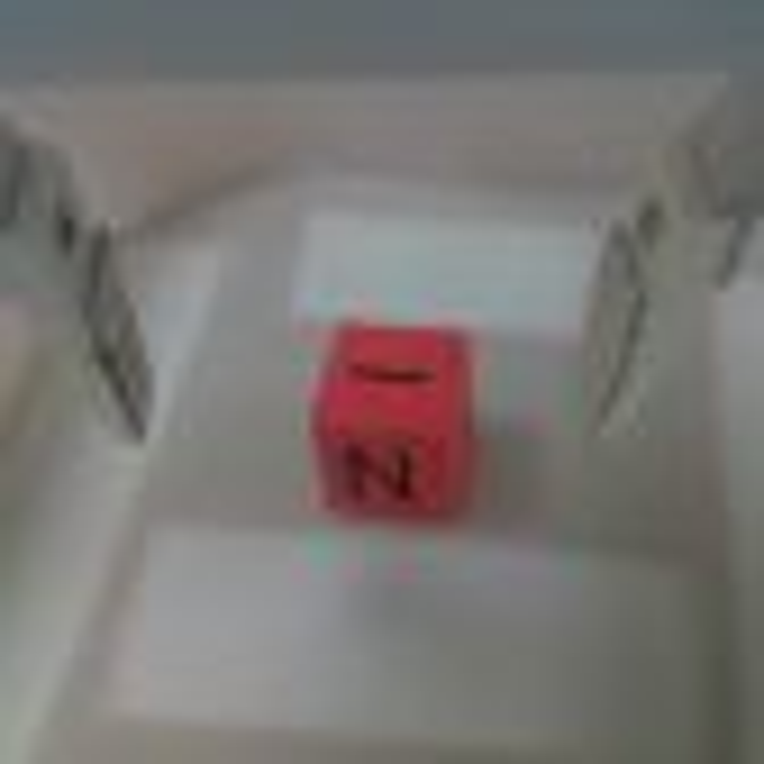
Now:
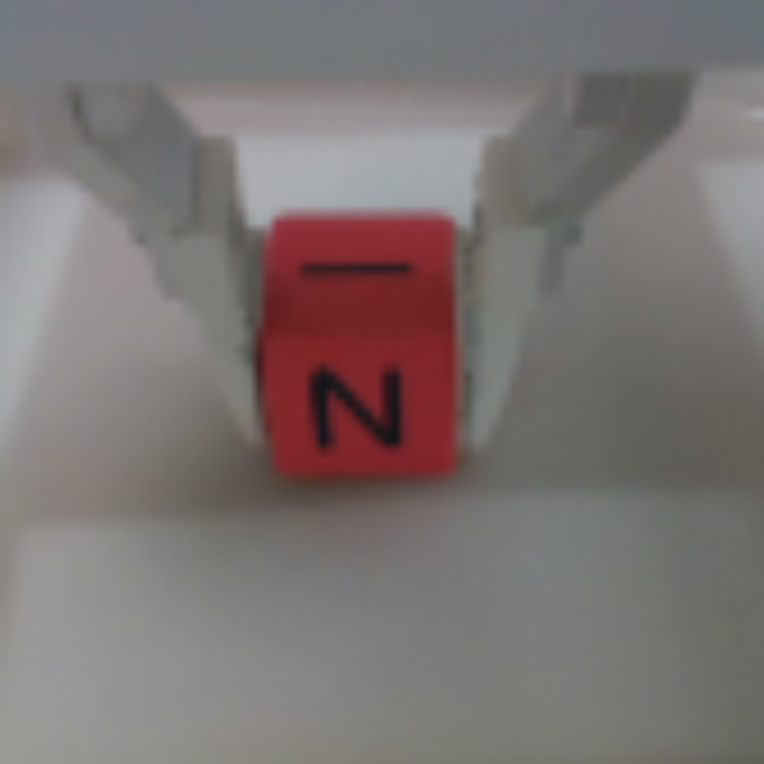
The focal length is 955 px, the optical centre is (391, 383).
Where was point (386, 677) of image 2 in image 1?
[385, 662]
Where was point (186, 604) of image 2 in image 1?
[258, 592]
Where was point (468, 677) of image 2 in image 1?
[440, 670]
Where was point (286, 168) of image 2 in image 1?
[376, 246]
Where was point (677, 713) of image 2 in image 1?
[579, 716]
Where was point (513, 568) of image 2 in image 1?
[488, 597]
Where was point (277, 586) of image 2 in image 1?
[321, 588]
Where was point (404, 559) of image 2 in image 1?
[412, 580]
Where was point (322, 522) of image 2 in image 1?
[359, 545]
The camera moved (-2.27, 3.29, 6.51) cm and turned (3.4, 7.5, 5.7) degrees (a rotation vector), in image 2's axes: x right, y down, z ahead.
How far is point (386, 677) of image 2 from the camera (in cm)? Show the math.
In image 1: (385, 662)
Lens distortion: small
Corrected for the turn = (385, 662) rotated by (-3.4, -7.5, -5.7) degrees = (290, 733)
Disparity in x = 290 − 386 = -96 px
Pixels from centre = 290 − 391 = -101 px
Depth = (focal length × move right − pixels from centre × move ahead) ÷ disparity = (955 × (-2.27) − (-101) × 6.51) ÷ (-96) = (-2167.85 − (-657.51)) ÷ (-96) = -1510.34 ÷ (-96) = 15.7 cm
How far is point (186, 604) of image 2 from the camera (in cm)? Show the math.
In image 1: (258, 592)
Lens distortion: small
Corrected for the turn = (258, 592) rotated by (-3.4, -7.5, -5.7) degrees = (150, 678)
Disparity in y = 678 − 604 = 74 px
Pixels from centre = 678 − 383 = 295 px
Depth = (focal length × move down − pixels from centre × move ahead) ÷ disparity = (955 × 3.29 − 295 × 6.51) ÷ 74 = (3141.95 − 1920.45) ÷ 74 = 1221.5 ÷ 74 = 16.5 cm
